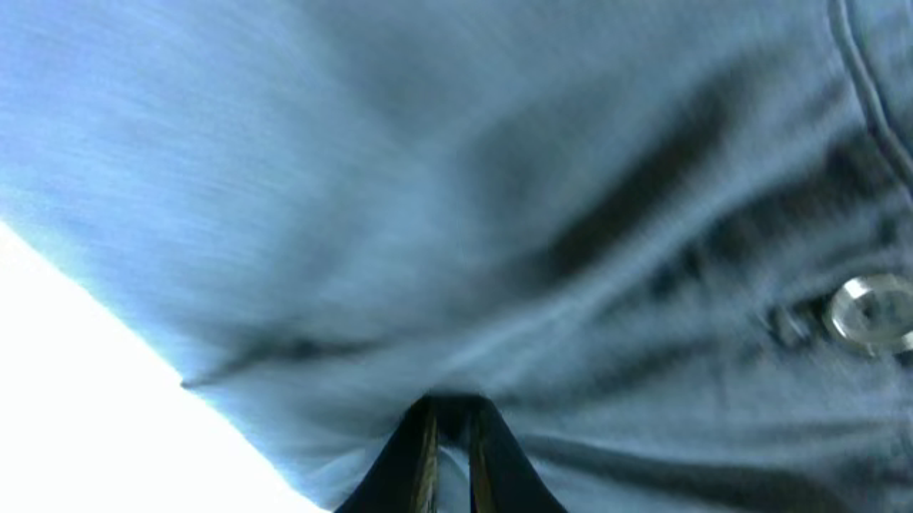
Which way should the end effector shift to line up with the cloth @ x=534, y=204, left or right? Answer: Right
How much more must the gripper move forward for its fingers to be level with the cloth? Use inches. Roughly is fine. Answer: ~1 inch
